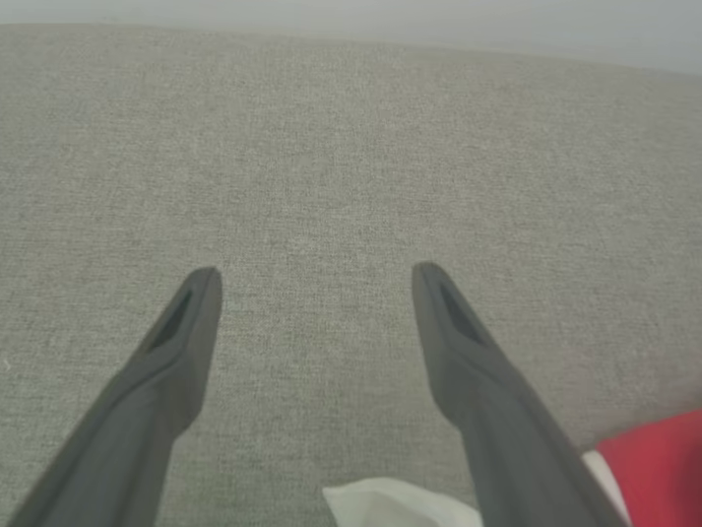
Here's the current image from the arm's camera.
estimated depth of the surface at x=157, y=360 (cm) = 7.8
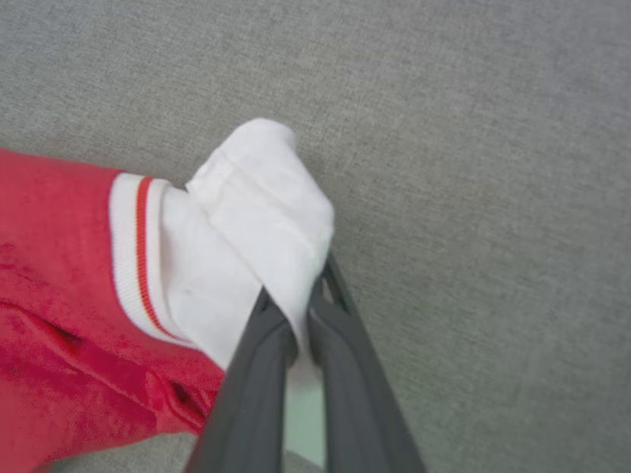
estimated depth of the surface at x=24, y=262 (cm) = 12.3
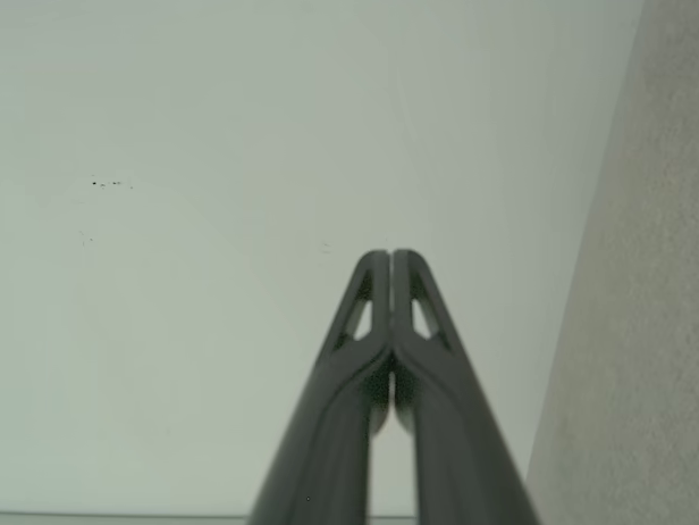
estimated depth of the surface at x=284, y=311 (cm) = 75.2
